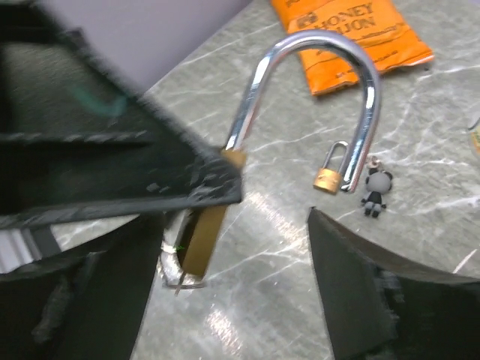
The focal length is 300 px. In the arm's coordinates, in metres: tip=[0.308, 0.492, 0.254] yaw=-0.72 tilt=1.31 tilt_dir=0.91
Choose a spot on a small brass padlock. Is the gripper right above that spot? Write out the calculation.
Small brass padlock: at (327, 180)
Where the gripper would land: (234, 214)
Gap right in the image ~ 0.059 m
Gap up in the image ~ 0.109 m
Image right, in the arm's axes = (cos(yaw), sin(yaw)) = (cos(-0.72), sin(-0.72)) = (0.752, -0.659)
Image up, in the arm's axes = (-sin(yaw), cos(yaw)) = (0.659, 0.752)
Move = gap right * image right + gap up * image up = 0.059 * (0.752, -0.659) + 0.109 * (0.659, 0.752) = (0.116, 0.043) m
Target = tip + move = (0.308, 0.492) + (0.116, 0.043) = (0.424, 0.535) m
Length of the move = sqrt(0.116**2 + 0.043**2) = 0.124 m
Lined up (within 0.02 m)? 0.124 >= 0.02, so no
